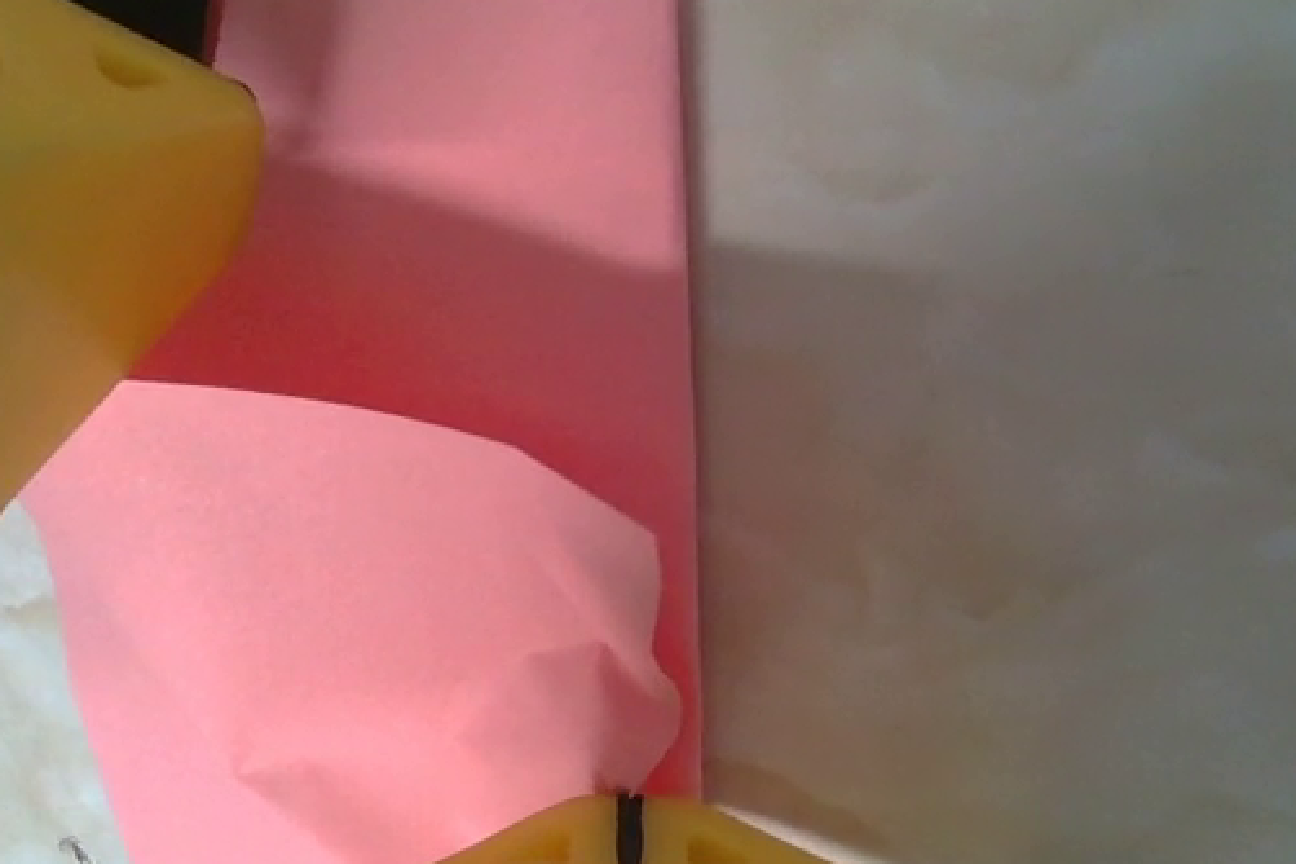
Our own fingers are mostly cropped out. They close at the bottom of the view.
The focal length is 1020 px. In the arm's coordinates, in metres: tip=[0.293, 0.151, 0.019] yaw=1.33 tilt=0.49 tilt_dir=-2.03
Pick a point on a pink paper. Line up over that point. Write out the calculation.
Pink paper: pixel (451, 6)
Going straight down, the gripper lands at: (675, 795)
Error right in the picture ≈ -0.021 m
Error up in the picture ≈ 0.073 m
Picture right, in the arm's axes = (cos(yaw), sin(yaw)) = (cos(1.33), sin(1.33)) = (0.238, 0.971)
Picture up, in the arm's axes = (-sin(yaw), cos(yaw)) = (-0.971, 0.238)
Move = error right × picture right + error up × picture up = -0.021 × (0.238, 0.971) + 0.073 × (-0.971, 0.238) = (-0.076, -0.003) m
New position = tip + move = (0.293, 0.151) + (-0.076, -0.003) = (0.217, 0.148) m
Distance to move = √((-0.076)² + (-0.003)²) = 0.076 m
Lined up before the move (within 0.02 m)? 0.076 ≥ 0.02, so no
